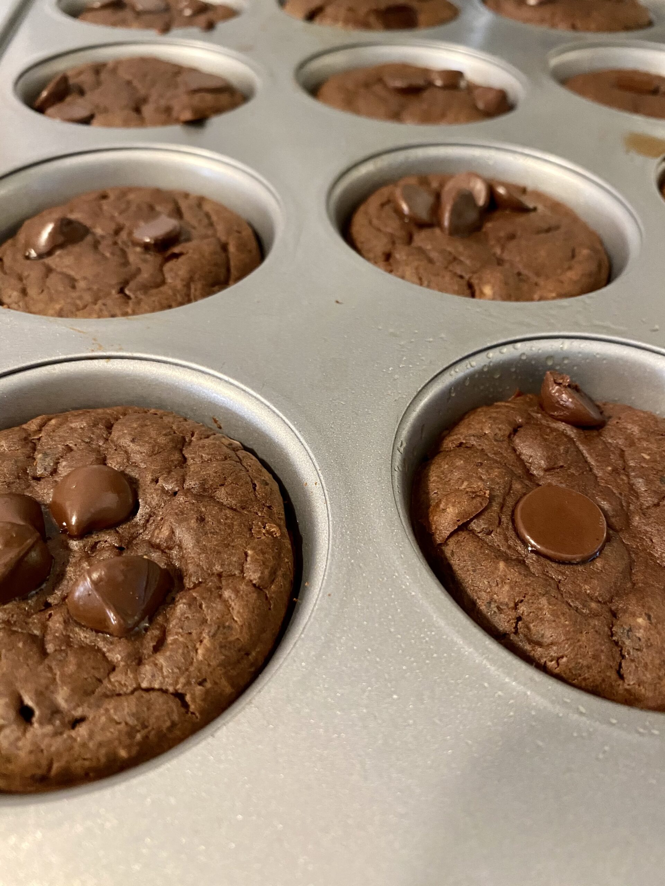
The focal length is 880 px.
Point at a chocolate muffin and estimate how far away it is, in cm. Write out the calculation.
Position in the image: (478, 239)
Endpoints: (352, 218), (607, 262)
Size in pixels = √((607 − 352)² + (262 − 218)²) = 259 px
Actual size ≈ 5.6 cm
Distance from the camera = focal length × actual size / size in pixels = 880 × 5.6 / 259 = 19.0 cm
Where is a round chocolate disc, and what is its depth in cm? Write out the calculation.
Position in the image: (560, 524)
Endpoints: (515, 506), (604, 542)
Size in pixels = √((604 − 515)² + (542 − 506)²) = 96 px
Actual size ≈ 1.5 cm
Distance from the camera = focal length × actual size / size in pixels = 880 × 1.5 / 96 = 13.8 cm
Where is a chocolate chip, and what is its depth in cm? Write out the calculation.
Position in the image: (119, 594)
Endpoints: (69, 612), (169, 574)
Size in pixels = √((169 − 69)² + (612 − 574)²) = 107 px
Actual size ≈ 1.5 cm
Distance from the camera = focal length × actual size / size in pixels = 880 × 1.5 / 107 = 12.3 cm
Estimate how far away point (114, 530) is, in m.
0.134
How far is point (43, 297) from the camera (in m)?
0.169
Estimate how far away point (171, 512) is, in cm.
13.6
